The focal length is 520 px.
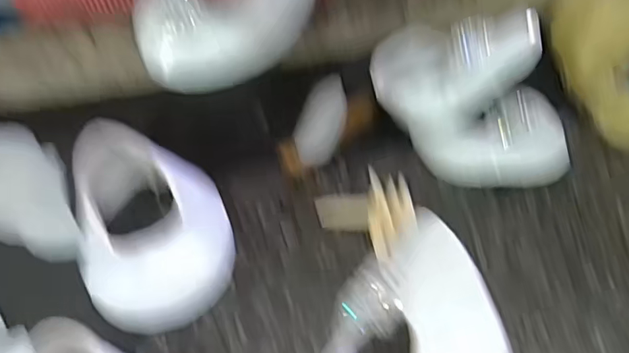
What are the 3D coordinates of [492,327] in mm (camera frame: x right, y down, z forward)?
(85, 73, 248)

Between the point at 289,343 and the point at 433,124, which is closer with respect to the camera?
the point at 289,343

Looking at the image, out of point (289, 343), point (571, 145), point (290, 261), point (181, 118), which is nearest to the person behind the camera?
point (289, 343)

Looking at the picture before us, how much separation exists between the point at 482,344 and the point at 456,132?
0.835ft

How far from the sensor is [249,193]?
0.49 metres

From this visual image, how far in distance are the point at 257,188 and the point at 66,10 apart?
0.967 feet

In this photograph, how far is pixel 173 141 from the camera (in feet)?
1.83

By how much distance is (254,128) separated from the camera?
0.58m

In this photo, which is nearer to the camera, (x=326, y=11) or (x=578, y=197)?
(x=578, y=197)

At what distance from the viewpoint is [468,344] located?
0.807ft

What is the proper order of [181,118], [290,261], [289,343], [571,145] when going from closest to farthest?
[289,343], [290,261], [571,145], [181,118]

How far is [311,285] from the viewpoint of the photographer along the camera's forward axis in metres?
0.42

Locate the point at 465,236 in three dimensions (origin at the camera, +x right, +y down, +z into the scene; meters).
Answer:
(0.130, 0.052, 0.446)

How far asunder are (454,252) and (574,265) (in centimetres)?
20.8

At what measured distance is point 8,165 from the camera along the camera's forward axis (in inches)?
20.54

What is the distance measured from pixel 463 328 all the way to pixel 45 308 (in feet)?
1.13

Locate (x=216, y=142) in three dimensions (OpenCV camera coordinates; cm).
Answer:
(-10.9, -3.8, 57.4)

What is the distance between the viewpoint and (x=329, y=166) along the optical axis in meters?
0.49

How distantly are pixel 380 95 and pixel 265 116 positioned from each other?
0.14 meters

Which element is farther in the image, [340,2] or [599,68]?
[340,2]

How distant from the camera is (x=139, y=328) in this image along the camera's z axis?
407 millimetres

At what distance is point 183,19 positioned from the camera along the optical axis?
395 mm

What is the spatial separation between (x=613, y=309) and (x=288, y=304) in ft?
0.81
